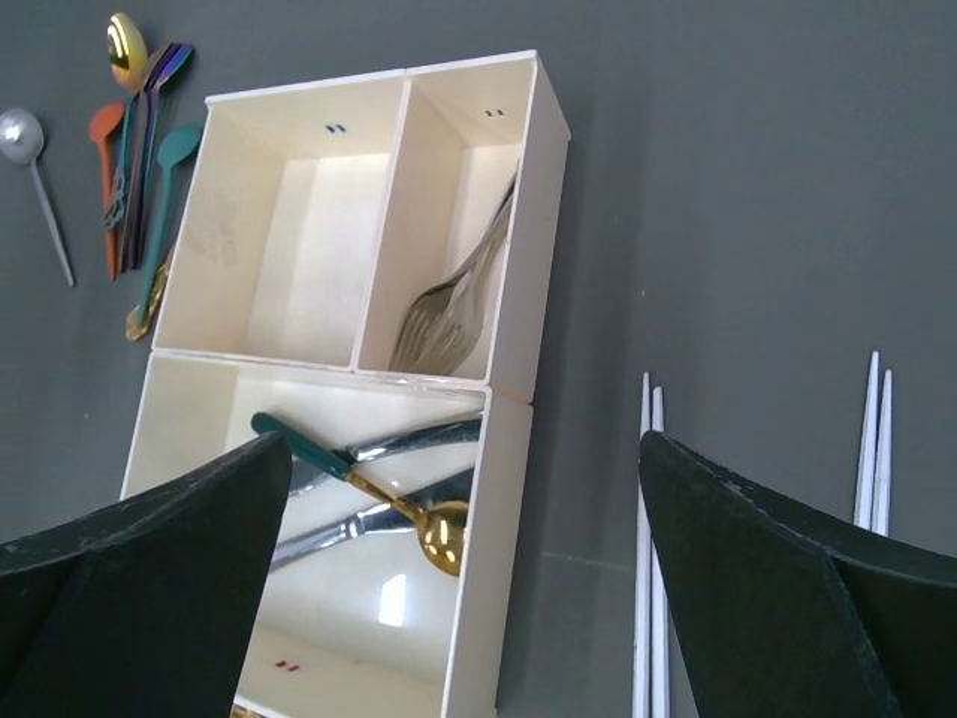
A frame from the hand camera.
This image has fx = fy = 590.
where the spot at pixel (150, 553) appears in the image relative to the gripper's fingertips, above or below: below
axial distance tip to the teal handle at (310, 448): 113 mm
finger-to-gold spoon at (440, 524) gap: 188 mm
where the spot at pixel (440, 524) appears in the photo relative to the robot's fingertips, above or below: below
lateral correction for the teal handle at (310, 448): left
